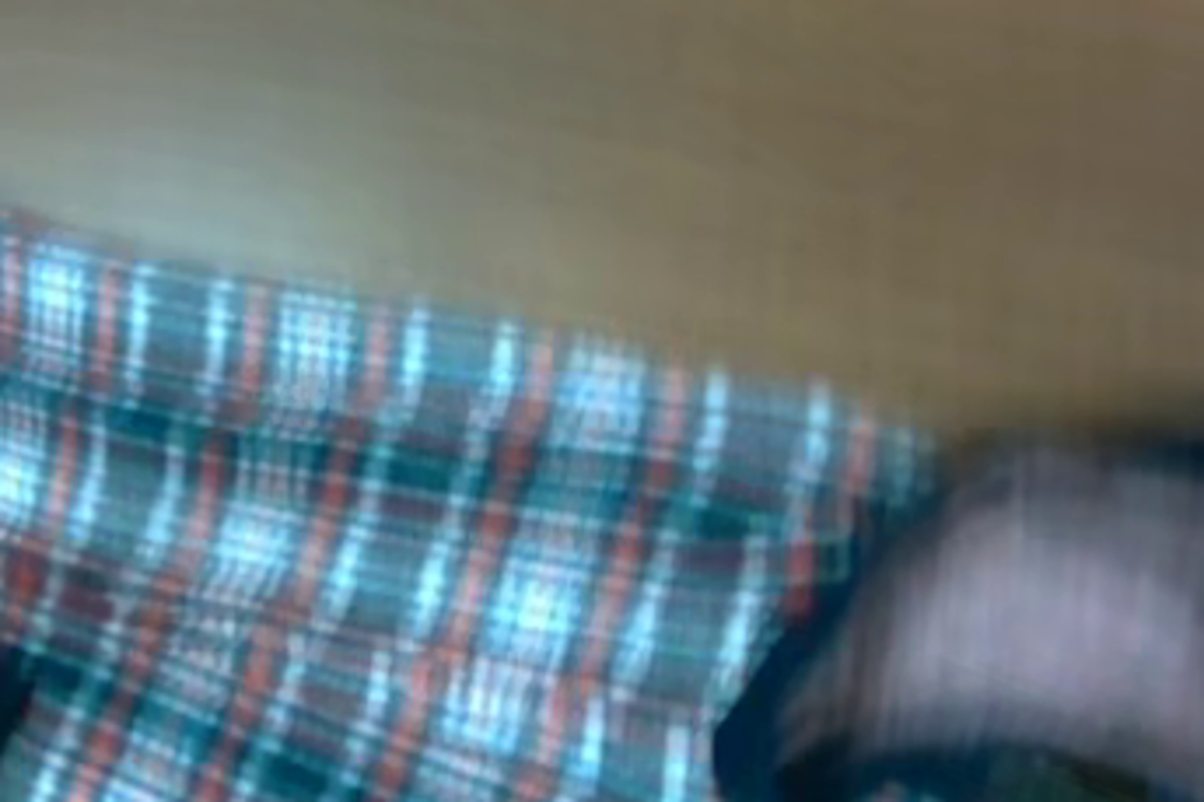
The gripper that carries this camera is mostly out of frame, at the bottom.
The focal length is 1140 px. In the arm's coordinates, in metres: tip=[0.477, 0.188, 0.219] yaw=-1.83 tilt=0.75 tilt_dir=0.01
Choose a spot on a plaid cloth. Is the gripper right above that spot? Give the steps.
Plaid cloth: at (393, 555)
Going straight down, the gripper lands at: (665, 747)
Offset right in the picture ≈ -0.080 m
Offset up in the picture ≈ 0.055 m
Picture right, in the arm's axes = (cos(yaw), sin(yaw)) = (cos(-1.83), sin(-1.83)) = (-0.256, -0.967)
Picture up, in the arm's axes = (-sin(yaw), cos(yaw)) = (0.967, -0.256)
Move = offset right * picture right + offset up * picture up = -0.080 * (-0.256, -0.967) + 0.055 * (0.967, -0.256) = (0.074, 0.063) m
Goal = tip + move = (0.477, 0.188) + (0.074, 0.063) = (0.551, 0.251) m
Distance to move = sqrt(0.074^2 + 0.063^2) = 0.097 m
Lined up (within 0.02 m)? 0.097 >= 0.02, so no
